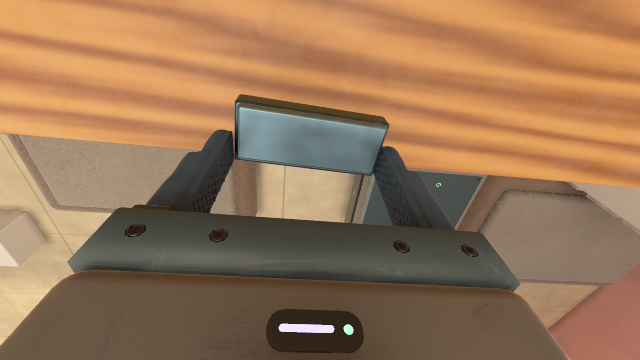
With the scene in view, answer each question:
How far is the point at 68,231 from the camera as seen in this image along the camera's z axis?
1.421 m

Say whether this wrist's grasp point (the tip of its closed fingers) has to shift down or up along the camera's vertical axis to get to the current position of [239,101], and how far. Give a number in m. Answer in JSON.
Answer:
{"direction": "up", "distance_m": 0.026}

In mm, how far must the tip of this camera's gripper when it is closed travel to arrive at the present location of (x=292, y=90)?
130

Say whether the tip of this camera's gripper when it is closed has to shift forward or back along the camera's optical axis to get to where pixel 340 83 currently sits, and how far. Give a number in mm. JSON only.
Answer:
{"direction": "forward", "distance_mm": 102}

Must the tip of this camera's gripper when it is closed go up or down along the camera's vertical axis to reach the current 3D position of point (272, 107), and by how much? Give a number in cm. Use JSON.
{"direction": "up", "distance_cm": 2.3}

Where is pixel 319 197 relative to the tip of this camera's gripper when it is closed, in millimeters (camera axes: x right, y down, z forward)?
(6, 107, 1181)

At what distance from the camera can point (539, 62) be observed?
26.0 centimetres

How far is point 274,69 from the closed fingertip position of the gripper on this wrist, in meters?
0.135

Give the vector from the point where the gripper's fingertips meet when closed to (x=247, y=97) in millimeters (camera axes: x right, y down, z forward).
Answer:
(-33, -30, -15)

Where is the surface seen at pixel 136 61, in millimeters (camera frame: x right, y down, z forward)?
(-174, -112, 248)

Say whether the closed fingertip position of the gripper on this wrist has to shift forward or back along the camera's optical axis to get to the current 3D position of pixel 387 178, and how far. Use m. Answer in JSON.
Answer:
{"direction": "back", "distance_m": 0.020}

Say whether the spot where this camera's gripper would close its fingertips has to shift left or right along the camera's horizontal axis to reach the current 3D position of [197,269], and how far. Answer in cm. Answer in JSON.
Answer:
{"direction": "left", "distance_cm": 2.0}

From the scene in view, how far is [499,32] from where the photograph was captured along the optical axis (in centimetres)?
24.3

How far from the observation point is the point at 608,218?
1271 mm

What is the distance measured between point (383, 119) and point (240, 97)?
0.278 feet

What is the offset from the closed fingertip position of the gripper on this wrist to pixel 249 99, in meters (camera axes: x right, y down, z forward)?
(-0.031, -0.028, -0.017)

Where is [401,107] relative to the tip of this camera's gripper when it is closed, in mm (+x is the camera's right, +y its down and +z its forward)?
(96, -61, 119)

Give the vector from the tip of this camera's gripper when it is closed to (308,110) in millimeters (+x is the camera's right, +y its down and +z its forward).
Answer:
(2, -22, -14)
